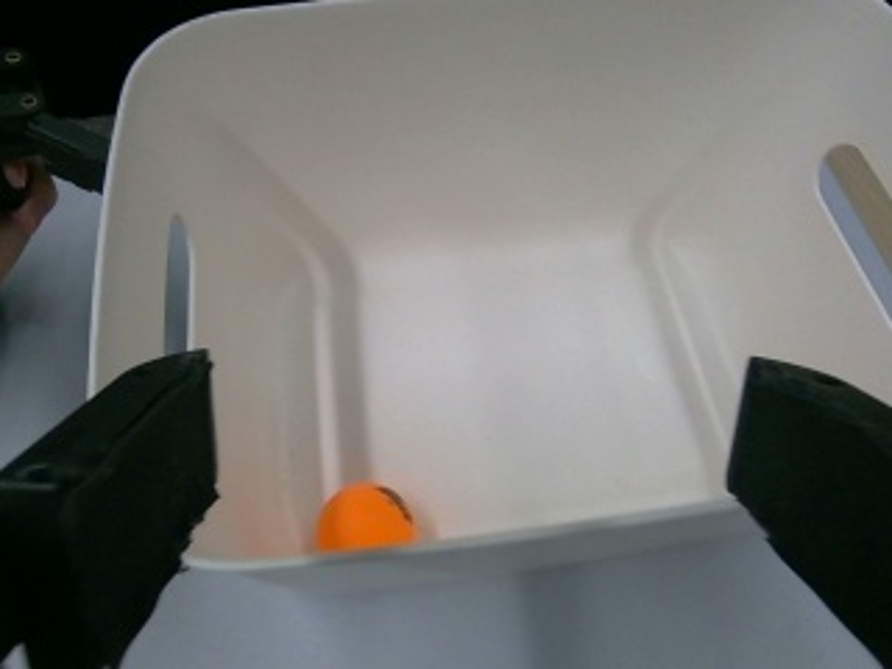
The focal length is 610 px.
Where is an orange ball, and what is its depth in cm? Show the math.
Pixel: (366, 519)
Edges: (320, 519), (409, 512)
Span in pixels = √((409 - 320)² + (519 - 512)²) = 89 px
Physical span ≈ 3.7 cm
Depth = focal length · physical span / span in pixels = 610 · 3.7 / 89 = 25.4 cm
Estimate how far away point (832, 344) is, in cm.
24.8
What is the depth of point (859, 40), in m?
0.215
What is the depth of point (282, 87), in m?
0.232
